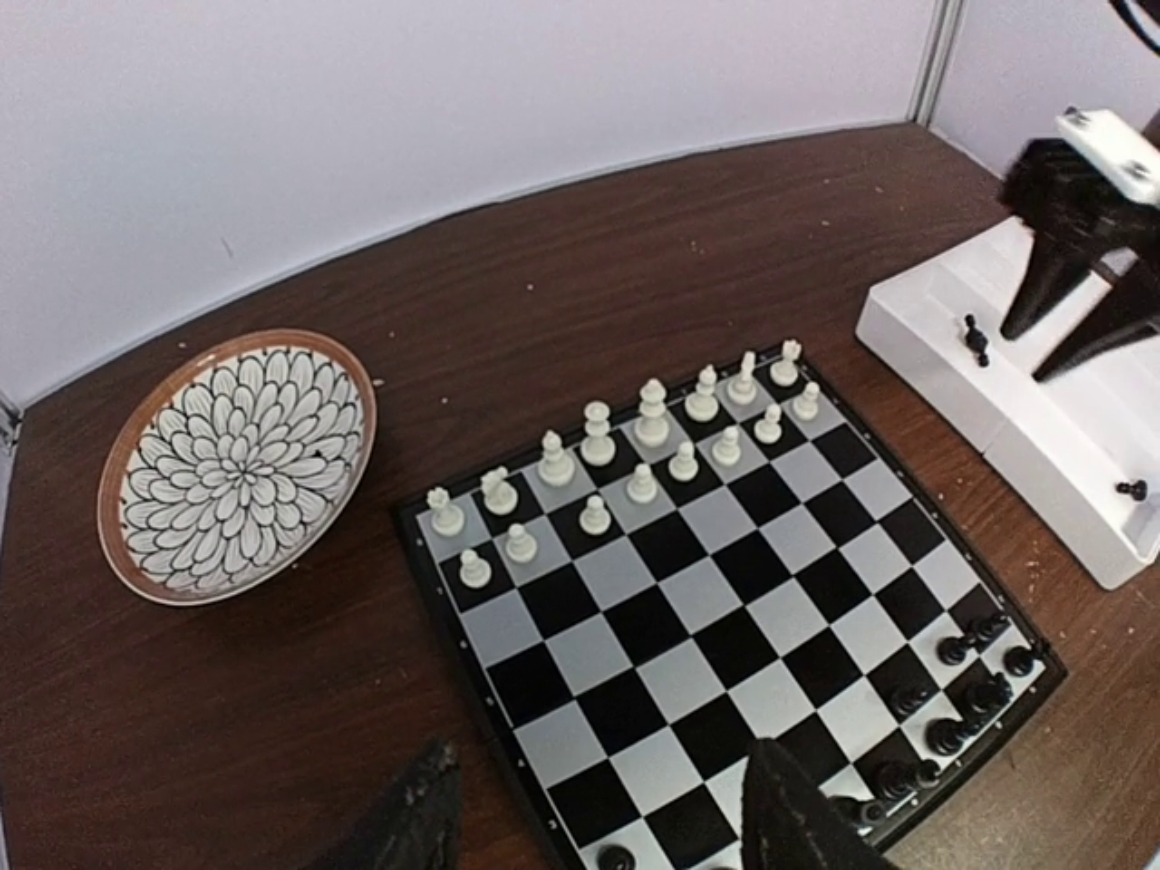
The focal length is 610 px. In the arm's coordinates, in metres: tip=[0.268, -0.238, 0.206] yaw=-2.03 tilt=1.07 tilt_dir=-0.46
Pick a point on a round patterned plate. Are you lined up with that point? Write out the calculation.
Round patterned plate: at (231, 470)
Spot straight below the gripper: (603, 819)
Error right in the image ≈ -0.245 m
Error up in the image ≈ 0.189 m
Image right, in the arm's axes = (cos(yaw), sin(yaw)) = (cos(-2.03), sin(-2.03)) = (-0.443, -0.896)
Image up, in the arm's axes = (-sin(yaw), cos(yaw)) = (0.896, -0.443)
Move = error right × image right + error up × image up = -0.245 × (-0.443, -0.896) + 0.189 × (0.896, -0.443) = (0.278, 0.136) m
Target = tip + move = (0.268, -0.238) + (0.278, 0.136) = (0.546, -0.102) m
Distance to move = √(0.278² + 0.136²) = 0.309 m
Lined up (within 0.02 m)? 0.309 ≥ 0.02, so no
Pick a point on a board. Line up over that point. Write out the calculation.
Board: at (787, 588)
Spot straight below the gripper: (603, 819)
Error right in the image ≈ 0.094 m
Error up in the image ≈ 0.111 m
Image right, in the arm's axes = (cos(yaw), sin(yaw)) = (cos(-2.03), sin(-2.03)) = (-0.443, -0.896)
Image up, in the arm's axes = (-sin(yaw), cos(yaw)) = (0.896, -0.443)
Move = error right × image right + error up × image up = 0.094 × (-0.443, -0.896) + 0.111 × (0.896, -0.443) = (0.058, -0.133) m
Target = tip + move = (0.268, -0.238) + (0.058, -0.133) = (0.326, -0.371) m
Distance to move = √(0.058² + (-0.133)²) = 0.145 m
Already lined up (within 0.02 m)? 0.145 ≥ 0.02, so no
